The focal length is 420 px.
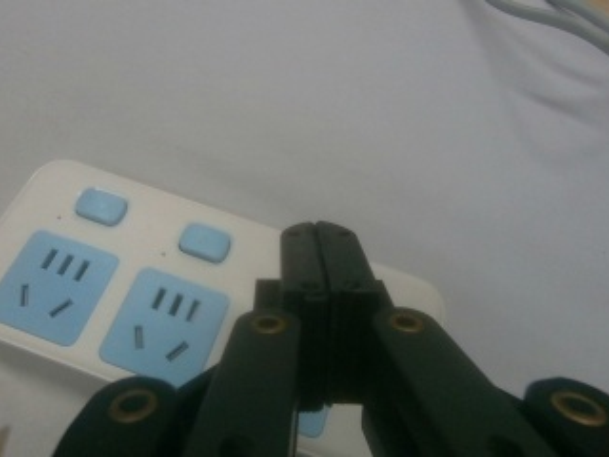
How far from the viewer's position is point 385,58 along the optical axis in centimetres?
25.5

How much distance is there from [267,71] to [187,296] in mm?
149

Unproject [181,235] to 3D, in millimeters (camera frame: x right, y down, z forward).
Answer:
(-45, 2, 150)

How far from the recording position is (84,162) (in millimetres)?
191

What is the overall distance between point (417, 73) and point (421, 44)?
0.026 meters

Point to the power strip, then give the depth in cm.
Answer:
(65, 277), 13.8 cm

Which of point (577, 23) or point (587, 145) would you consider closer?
point (587, 145)

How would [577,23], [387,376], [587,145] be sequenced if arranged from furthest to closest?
[577,23]
[587,145]
[387,376]

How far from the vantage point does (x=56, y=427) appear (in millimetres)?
143

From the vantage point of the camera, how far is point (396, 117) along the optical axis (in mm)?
236

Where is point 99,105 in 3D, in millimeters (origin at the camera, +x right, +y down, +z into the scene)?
(-106, -64, 207)

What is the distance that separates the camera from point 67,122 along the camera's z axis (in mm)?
199

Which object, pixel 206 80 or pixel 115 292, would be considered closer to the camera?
pixel 115 292

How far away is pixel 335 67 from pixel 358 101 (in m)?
0.028

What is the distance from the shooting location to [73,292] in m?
0.136

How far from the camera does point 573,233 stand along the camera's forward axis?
22.0 cm

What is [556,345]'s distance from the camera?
0.191 meters

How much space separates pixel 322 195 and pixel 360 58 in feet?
0.333
